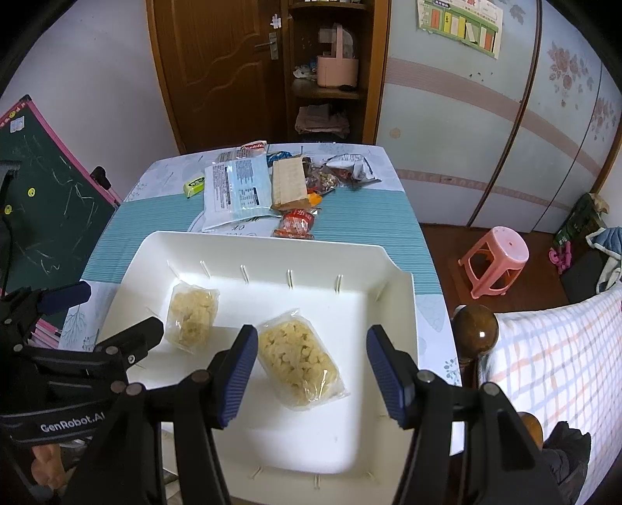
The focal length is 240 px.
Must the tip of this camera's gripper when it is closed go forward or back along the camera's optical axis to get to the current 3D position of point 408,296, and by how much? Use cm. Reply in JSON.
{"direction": "forward", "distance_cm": 7.8}

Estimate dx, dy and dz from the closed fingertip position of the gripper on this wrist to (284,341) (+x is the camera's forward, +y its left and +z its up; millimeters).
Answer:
(109, 29, -41)

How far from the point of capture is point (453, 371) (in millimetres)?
233

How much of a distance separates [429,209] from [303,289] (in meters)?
1.187

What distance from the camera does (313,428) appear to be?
0.207m

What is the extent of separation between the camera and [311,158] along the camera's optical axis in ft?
1.627

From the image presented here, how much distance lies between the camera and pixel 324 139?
1.117m

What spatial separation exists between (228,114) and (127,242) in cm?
136.1

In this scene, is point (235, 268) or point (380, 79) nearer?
point (235, 268)

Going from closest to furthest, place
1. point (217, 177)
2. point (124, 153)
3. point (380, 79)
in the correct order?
point (217, 177) → point (380, 79) → point (124, 153)

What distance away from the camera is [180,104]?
116.2 centimetres

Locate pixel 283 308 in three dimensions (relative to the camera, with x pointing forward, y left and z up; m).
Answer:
(0.288, 0.035, -0.051)

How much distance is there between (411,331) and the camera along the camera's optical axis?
0.184m

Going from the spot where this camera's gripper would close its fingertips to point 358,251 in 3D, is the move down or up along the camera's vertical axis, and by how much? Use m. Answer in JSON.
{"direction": "up", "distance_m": 0.053}

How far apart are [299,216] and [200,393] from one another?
30.0 centimetres

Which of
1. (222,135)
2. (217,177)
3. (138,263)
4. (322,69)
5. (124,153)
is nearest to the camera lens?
(138,263)

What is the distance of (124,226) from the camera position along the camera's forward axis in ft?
1.283

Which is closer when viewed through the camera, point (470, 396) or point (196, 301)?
point (470, 396)

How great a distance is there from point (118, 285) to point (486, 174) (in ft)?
5.032

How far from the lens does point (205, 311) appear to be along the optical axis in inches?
10.36

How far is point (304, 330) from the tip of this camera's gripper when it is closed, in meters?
0.123

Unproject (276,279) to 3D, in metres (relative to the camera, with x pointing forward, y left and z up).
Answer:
(0.296, 0.044, -0.015)

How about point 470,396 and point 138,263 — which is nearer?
point 470,396

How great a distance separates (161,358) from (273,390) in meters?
0.152

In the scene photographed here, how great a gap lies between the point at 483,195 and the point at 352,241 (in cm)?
124.6

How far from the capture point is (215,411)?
0.202 feet

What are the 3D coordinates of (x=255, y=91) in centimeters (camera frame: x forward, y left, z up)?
(116.9, 35.4, 111.1)
